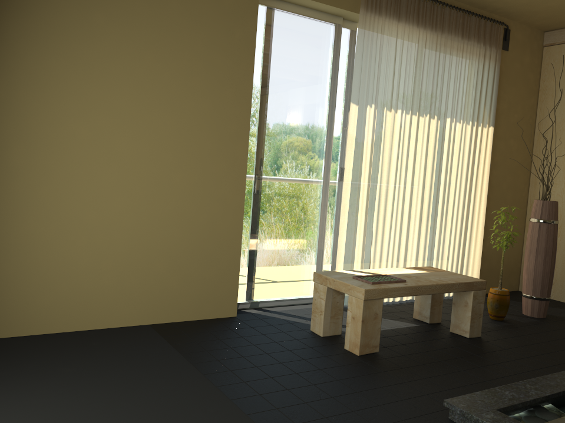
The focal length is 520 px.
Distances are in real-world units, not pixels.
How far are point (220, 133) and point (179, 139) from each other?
29 cm

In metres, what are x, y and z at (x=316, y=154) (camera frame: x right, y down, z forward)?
(0.27, -0.46, 4.16)

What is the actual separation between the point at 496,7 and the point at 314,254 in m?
2.77

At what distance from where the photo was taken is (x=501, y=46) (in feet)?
16.0

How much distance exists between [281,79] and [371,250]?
156cm

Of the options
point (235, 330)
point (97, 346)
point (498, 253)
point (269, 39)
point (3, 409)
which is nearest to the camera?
point (3, 409)

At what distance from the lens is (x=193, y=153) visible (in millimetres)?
3426

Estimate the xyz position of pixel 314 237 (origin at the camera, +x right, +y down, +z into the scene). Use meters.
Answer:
(0.26, 0.21, 4.23)

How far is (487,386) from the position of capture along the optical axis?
2795 millimetres

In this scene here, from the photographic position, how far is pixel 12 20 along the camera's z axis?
110 inches

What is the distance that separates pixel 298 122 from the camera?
4033mm

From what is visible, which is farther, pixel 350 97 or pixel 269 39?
pixel 350 97

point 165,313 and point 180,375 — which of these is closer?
point 180,375

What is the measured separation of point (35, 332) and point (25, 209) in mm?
720

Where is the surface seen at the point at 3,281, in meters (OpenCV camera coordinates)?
(-1.56, 0.39, 2.91)

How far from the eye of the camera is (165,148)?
332 cm

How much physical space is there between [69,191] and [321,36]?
2.25 meters

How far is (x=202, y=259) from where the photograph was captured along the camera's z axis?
3538mm

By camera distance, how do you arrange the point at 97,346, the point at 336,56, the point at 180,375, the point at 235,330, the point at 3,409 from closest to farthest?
1. the point at 3,409
2. the point at 180,375
3. the point at 97,346
4. the point at 235,330
5. the point at 336,56

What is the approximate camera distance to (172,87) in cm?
330

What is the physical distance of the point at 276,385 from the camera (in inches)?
102

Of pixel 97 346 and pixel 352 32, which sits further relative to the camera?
pixel 352 32

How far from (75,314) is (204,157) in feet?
4.14
